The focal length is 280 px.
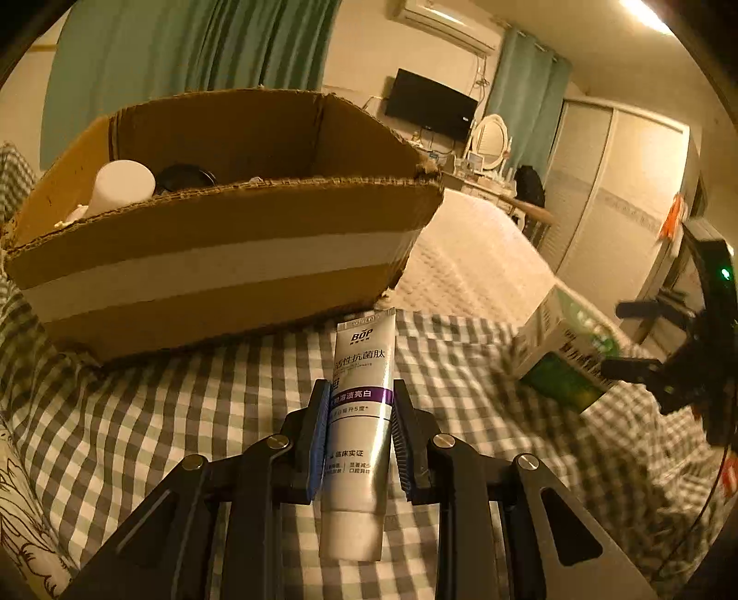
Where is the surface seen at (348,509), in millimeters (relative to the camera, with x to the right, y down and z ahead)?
(-3, 61, 74)

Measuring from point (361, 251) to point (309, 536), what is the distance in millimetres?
154

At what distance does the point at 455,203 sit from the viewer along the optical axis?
18.28 inches

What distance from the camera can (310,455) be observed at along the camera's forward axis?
2.84 inches

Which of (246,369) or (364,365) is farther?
(246,369)

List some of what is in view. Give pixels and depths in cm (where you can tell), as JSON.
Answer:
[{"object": "checked blanket", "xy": [185, 416], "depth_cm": 12.8}, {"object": "cardboard box", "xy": [222, 259], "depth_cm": 11.6}, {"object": "cup", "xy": [122, 185]}, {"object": "toothpaste tube", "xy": [362, 406], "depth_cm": 9.8}]

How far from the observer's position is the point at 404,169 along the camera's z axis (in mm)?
165

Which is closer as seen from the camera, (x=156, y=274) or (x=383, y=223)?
(x=156, y=274)

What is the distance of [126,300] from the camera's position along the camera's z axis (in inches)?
3.99

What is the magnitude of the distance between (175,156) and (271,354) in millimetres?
242

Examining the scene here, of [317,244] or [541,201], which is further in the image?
[541,201]

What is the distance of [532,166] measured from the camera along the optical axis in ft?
6.57

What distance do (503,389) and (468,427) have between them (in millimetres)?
56

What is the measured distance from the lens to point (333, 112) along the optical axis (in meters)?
0.23

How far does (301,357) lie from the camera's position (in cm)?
17.7

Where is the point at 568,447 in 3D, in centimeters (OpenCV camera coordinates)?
(16.7, 10.5, 16.1)

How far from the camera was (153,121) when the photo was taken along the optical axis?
0.577 feet

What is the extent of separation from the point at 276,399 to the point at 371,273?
97 mm
